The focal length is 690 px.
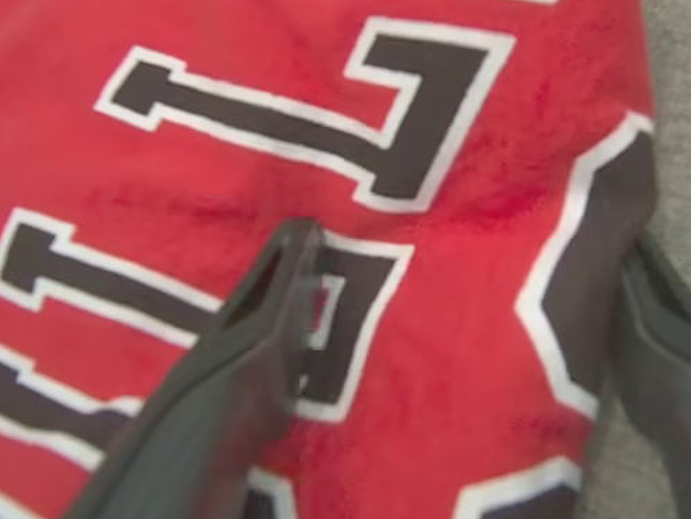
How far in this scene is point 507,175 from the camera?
89 mm

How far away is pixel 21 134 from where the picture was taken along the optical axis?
128mm

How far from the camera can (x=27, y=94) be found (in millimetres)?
131

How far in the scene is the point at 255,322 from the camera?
87 millimetres

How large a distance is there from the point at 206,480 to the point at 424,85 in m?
0.053

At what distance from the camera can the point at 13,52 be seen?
0.450 feet

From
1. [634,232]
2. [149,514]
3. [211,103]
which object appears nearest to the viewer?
[149,514]

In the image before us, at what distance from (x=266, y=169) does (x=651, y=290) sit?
57 mm

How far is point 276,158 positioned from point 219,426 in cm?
4.2

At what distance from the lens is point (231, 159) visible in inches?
4.17

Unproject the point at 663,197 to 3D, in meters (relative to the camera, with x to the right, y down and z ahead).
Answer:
(0.046, -0.009, 0.094)

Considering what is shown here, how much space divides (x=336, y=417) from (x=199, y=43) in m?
0.063

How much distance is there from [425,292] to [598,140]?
0.030 metres

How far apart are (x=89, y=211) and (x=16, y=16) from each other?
0.060 metres

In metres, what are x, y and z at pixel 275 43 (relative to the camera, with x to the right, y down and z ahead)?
(-0.011, -0.033, 0.104)

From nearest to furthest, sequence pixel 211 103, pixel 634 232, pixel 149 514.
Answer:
pixel 149 514, pixel 634 232, pixel 211 103

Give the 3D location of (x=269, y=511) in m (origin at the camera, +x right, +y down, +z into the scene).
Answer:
(-0.009, 0.030, 0.088)

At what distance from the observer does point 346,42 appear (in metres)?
0.095

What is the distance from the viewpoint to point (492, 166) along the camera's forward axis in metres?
0.089

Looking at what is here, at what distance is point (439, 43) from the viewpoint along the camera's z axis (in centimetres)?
8.8

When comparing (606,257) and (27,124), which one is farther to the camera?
(27,124)

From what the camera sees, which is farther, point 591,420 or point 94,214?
point 94,214

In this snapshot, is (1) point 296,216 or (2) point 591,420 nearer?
(2) point 591,420
